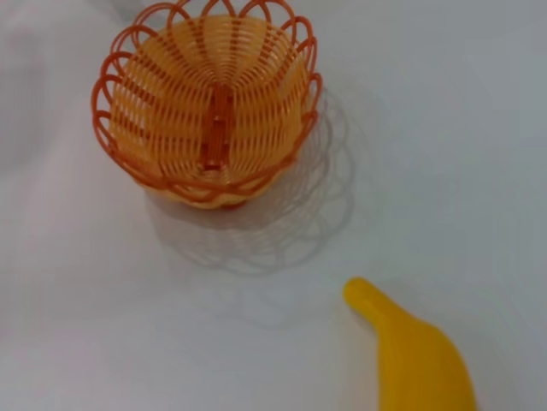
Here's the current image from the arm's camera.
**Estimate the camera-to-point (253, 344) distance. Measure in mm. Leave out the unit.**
229

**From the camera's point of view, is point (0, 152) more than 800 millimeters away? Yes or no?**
no

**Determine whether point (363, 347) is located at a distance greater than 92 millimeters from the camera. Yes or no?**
yes

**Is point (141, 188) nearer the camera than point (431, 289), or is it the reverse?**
point (431, 289)

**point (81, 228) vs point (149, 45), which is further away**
point (149, 45)

